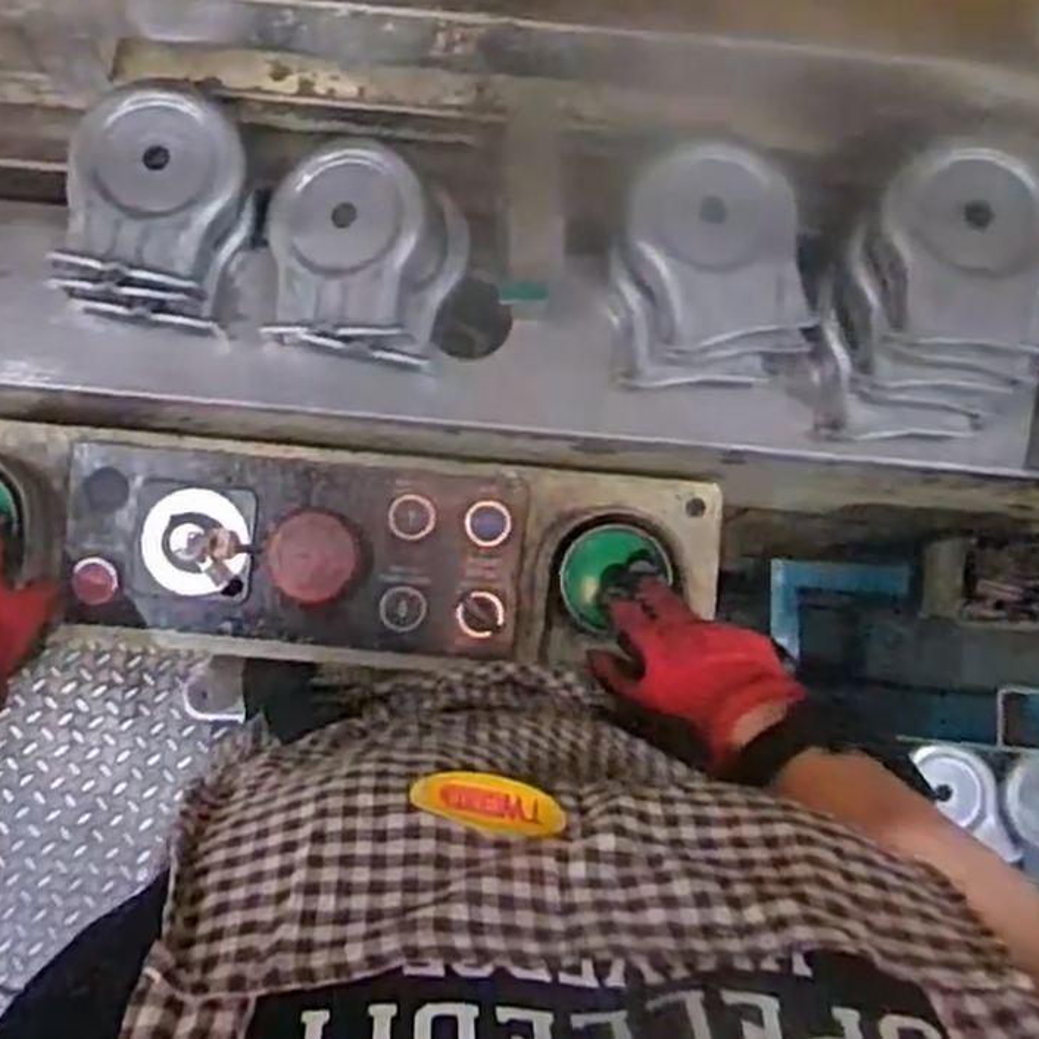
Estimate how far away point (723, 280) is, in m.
0.625
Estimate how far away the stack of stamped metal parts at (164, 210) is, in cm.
66.1
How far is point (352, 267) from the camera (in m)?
0.631
